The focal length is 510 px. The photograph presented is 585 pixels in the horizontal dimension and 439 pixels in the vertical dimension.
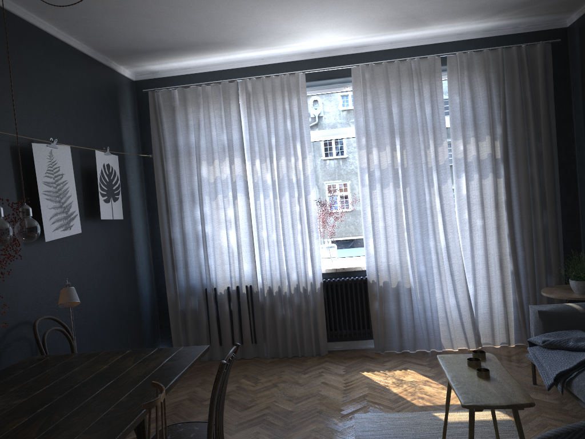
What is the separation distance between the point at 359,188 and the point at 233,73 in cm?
175

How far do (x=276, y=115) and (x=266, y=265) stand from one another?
4.86 feet

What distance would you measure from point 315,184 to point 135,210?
1850 millimetres

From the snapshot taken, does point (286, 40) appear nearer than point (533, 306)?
No

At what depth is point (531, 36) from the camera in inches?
190

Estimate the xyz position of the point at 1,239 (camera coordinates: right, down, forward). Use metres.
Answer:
(-1.19, 0.05, 2.08)

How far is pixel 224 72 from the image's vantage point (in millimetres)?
5173

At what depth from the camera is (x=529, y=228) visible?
185 inches

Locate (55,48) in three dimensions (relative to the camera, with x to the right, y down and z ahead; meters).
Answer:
(-1.81, -1.37, 3.87)

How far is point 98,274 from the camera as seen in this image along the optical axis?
423 cm

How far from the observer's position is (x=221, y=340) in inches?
203

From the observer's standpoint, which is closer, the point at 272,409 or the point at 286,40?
the point at 272,409

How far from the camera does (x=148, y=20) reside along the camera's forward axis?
386 centimetres

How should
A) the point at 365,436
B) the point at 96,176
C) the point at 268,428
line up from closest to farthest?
1. the point at 365,436
2. the point at 268,428
3. the point at 96,176

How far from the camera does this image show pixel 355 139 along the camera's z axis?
16.1 ft

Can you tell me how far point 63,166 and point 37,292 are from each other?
3.04 feet

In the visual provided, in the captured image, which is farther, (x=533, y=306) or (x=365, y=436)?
(x=533, y=306)

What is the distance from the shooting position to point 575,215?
4.85m

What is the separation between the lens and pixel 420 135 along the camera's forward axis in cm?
480

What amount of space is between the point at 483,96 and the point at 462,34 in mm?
661

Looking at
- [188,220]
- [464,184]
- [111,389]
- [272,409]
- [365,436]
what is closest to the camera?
[111,389]

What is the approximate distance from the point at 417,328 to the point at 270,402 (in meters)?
1.73

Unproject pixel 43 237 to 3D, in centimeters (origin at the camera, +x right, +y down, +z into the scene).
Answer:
(-173, 7, 352)
